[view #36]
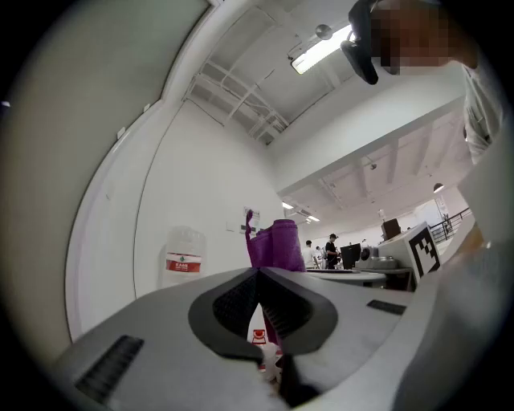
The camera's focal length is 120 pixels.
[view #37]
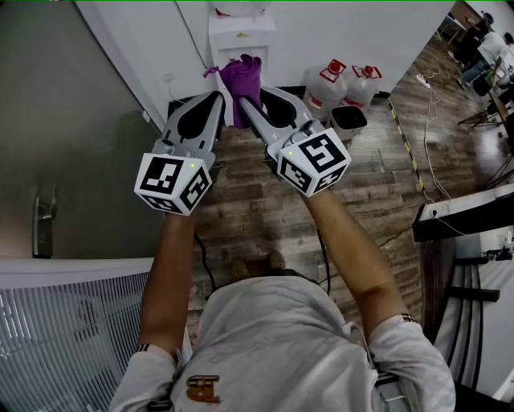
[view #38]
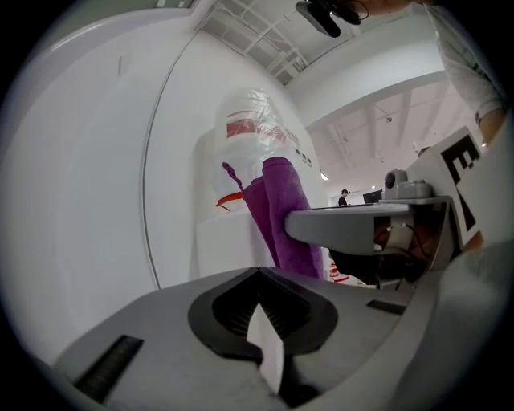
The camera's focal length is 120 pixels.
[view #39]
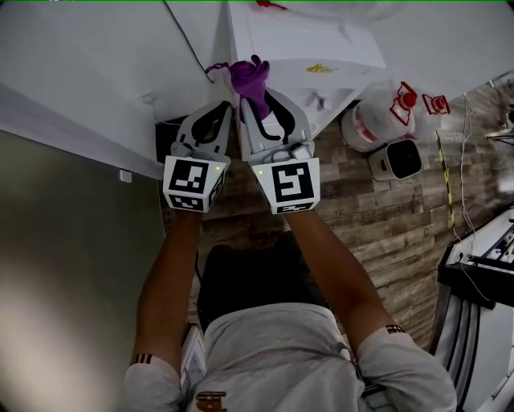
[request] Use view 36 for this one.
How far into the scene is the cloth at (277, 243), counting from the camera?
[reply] 0.12 metres
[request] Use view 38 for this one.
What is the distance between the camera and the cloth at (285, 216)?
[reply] 0.11 metres
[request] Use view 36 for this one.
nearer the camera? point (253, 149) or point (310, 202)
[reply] Point (253, 149)
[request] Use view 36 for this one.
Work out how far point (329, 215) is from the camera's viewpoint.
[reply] 6.18 metres
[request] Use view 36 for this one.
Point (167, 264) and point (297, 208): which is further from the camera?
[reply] Point (297, 208)
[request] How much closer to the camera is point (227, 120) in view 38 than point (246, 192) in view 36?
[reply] 1.18 metres
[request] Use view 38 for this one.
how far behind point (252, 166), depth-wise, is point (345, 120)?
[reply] 2.28 metres
